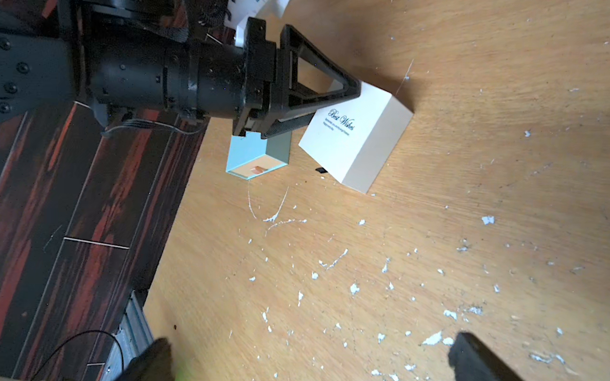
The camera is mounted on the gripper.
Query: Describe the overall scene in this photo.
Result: A black robotic arm reaches in from the upper left, with its jaws at a white box with dark lettering on a wooden surface. A light blue box sits nearby, and small pale flecks are scattered over the wood. Dark boards with reddish streaks can be seen at the left.
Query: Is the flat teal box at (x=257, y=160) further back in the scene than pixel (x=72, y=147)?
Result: no
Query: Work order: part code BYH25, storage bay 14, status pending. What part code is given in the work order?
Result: The part code is BYH25.
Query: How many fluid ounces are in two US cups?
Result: Two US cups hold 16 US fluid ounces.
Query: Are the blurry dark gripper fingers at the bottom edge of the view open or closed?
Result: They are open, with a wide gap between them.
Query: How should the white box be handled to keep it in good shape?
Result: Hold it gently by opposite sides so that it isn't crushed or dented.
